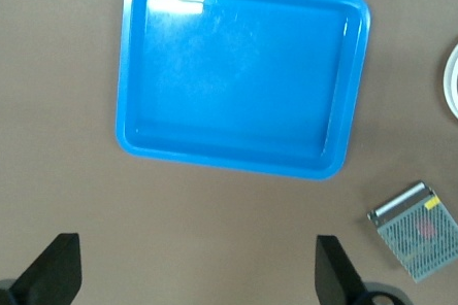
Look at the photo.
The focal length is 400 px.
**Question:** The blue tray near <241, 70>: how far in front of the fingers, along the direction the hand points? Give it in centimetres. Answer in a sentence.
**Answer:** That'd be 42.7 centimeters.

**Question:** Looking at the wrist camera feed, what's the up/down separation between the blue tray near <241, 70> and the gripper's pointing line? Give it in centimetres. Answer in a sentence.
**Answer:** It's 7.7 centimeters up.

**Question:** Left or right of the claw is the blue tray near <241, 70>? Tell me briefly.
**Answer:** Easy: right.

